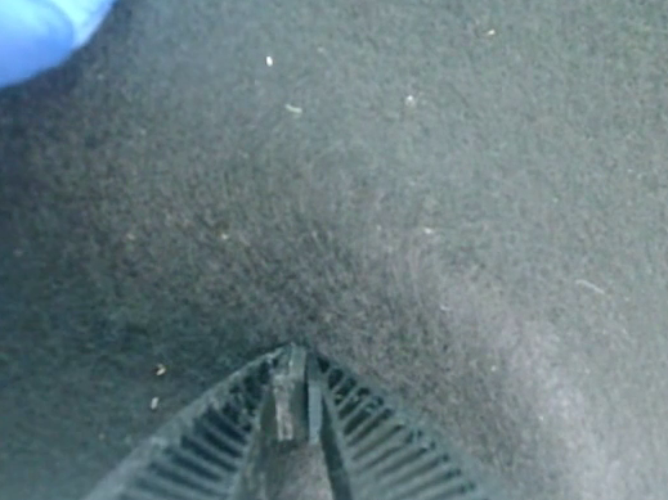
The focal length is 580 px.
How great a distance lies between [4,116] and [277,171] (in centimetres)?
6.0

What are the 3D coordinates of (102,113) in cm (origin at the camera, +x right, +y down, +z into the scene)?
(-5.1, -3.0, 13.3)

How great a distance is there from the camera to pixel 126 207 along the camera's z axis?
0.14m

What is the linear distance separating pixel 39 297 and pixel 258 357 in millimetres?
52

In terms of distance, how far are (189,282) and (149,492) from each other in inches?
2.14

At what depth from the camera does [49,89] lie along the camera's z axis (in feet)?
0.43

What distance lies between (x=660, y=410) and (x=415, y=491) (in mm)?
74

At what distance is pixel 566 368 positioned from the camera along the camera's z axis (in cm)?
13.6

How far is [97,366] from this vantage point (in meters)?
0.14

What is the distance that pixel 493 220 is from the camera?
0.444 feet

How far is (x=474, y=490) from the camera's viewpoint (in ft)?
0.30

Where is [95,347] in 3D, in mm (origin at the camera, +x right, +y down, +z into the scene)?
(-55, 23, 135)

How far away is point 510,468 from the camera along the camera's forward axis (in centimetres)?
13.5

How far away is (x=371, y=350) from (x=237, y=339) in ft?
0.10

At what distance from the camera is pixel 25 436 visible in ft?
0.44

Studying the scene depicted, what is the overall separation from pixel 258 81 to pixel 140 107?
2.7cm

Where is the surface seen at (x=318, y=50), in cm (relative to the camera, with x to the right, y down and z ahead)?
(-0.3, -4.5, 13.3)

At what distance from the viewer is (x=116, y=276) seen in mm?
135
